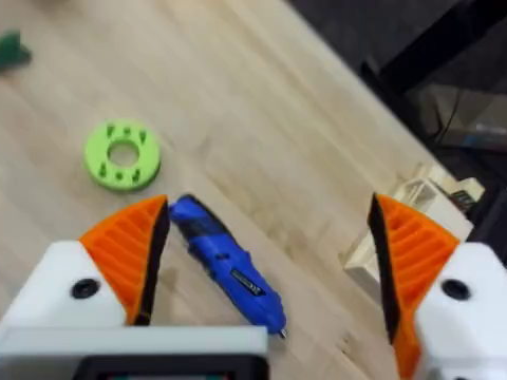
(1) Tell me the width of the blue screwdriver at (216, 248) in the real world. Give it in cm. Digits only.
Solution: 5.1
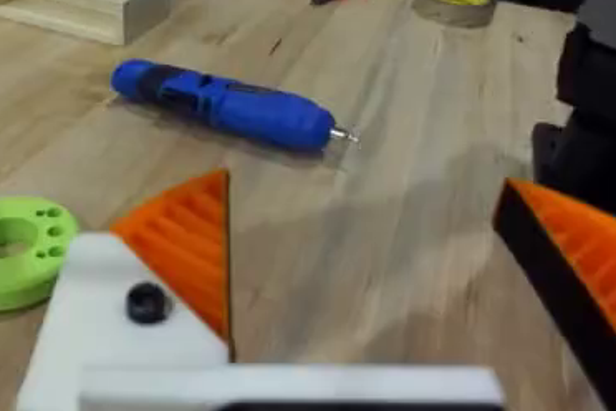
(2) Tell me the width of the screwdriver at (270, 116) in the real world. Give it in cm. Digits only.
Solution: 4.2
